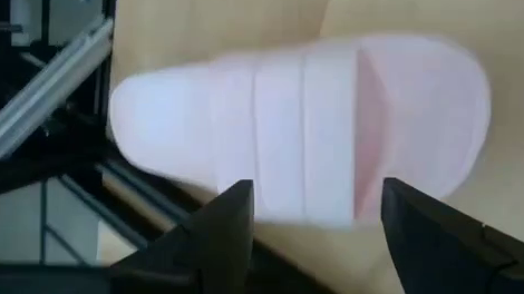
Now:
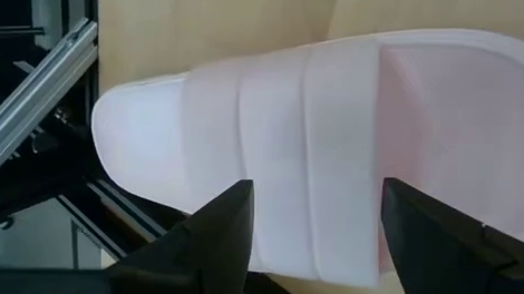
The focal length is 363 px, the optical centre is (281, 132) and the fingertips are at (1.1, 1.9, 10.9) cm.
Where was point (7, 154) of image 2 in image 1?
[27, 134]
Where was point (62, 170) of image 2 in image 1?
[71, 152]
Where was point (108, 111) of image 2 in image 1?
[128, 96]
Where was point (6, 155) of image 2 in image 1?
[26, 135]
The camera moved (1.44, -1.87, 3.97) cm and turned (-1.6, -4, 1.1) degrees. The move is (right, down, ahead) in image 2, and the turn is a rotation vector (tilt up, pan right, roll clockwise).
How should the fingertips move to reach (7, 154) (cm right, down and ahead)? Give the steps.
Match in image 1: (27, 134)
Lens distortion: small
With the camera's turn undone = (27, 134) rotated by (1.6, 4, -1.1) degrees = (63, 128)
Disparity in x = 63 − 7 = 56 px
Pixels from centre = 63 − 281 = -218 px
Depth = (focal length × move right − pixels from centre × move ahead) / disparity = (363 × 1.44 − (-218) × 3.97) / 56 = (522.72 − (-865.46)) / 56 = 1388.18 / 56 = 24.8 cm
Right of the camera ≈ -19.0 cm
Down from the camera ≈ 1.5 cm
From the fingertips = (right, down, depth) − fingertips = (-19.0, 1.5, 24.8) − (1.1, 1.9, 10.9) = (-20.1, -0.4, 13.9) cm
If I closed now, would that point be between the fingertips? no
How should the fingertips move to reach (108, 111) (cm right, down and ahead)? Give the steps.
Match in image 1: (128, 96)
Lens distortion: small
With the camera's turn undone = (128, 96) rotated by (1.6, 4, -1.1) degrees = (156, 89)
Disparity in x = 156 − 108 = 48 px
Pixels from centre = 156 − 281 = -125 px
Depth = (focal length × move right − pixels from centre × move ahead) / disparity = (363 × 1.44 − (-125) × 3.97) / 48 = (522.72 − (-496.25)) / 48 = 1018.97 / 48 = 21.2 cm
Right of the camera = (x − centre x) × depth / focal length = (108 − 281) × 21.2 / 363 = -10.1 cm
Down from the camera = (y − centre y) × depth / focal length = (111 − 132) × 21.2 / 363 = -1.2 cm
From the fingertips = (right, down, depth) − fingertips = (-10.1, -1.2, 21.2) − (1.1, 1.9, 10.9) = (-11.2, -3.1, 10.3) cm
If I closed now, would that point be between the fingertips? no
